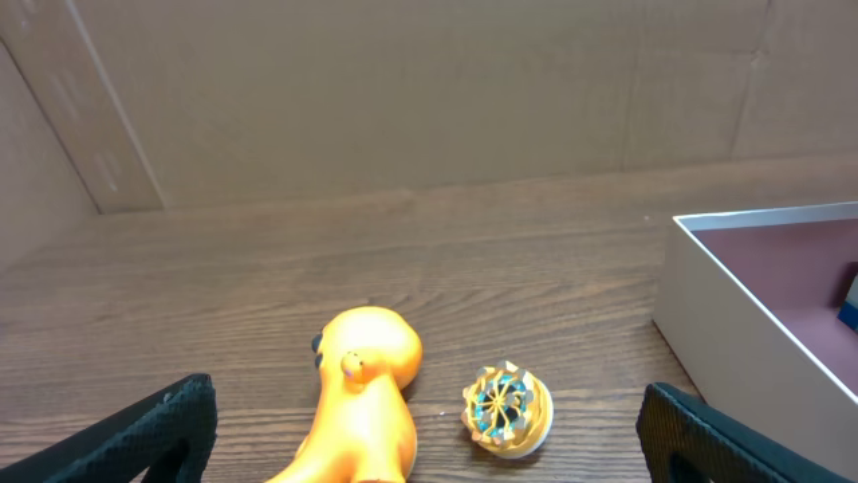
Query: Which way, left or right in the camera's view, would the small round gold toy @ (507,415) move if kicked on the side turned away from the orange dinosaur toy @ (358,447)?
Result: left
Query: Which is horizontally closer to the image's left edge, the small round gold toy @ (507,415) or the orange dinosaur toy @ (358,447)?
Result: the orange dinosaur toy
